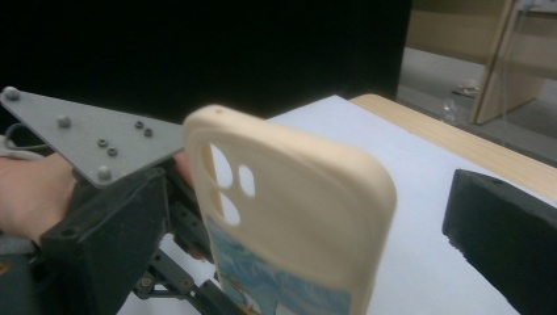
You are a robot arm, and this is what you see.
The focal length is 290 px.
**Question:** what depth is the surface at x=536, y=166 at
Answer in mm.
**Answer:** 397 mm

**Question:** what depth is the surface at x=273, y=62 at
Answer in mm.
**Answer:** 1040 mm

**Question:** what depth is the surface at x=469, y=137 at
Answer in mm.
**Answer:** 467 mm

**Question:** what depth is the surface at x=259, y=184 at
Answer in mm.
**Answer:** 77 mm

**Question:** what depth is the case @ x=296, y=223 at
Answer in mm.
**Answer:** 77 mm

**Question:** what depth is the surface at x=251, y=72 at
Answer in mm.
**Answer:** 984 mm

